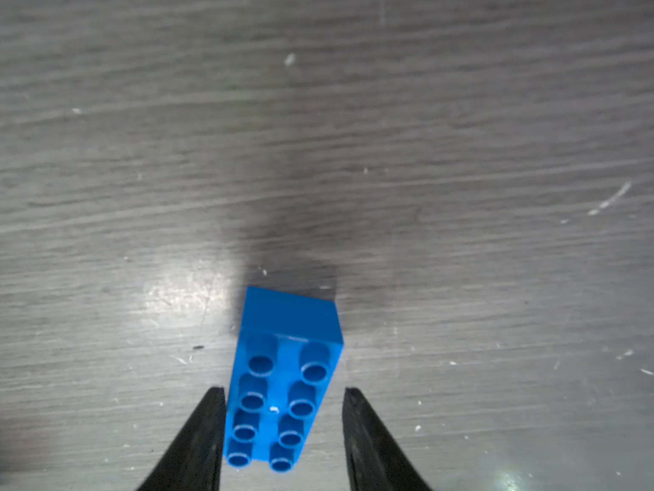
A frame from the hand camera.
**Question:** How wide is the lego near (289, 339), for grasping purposes?
**Answer:** 3.0 centimetres

**Question:** Along whichever side is longest, how long is the lego near (289, 339)?
**Answer:** 6.1 centimetres

**Question:** Depth estimate for the lego near (289, 339), please.
**Answer:** 8.5 centimetres

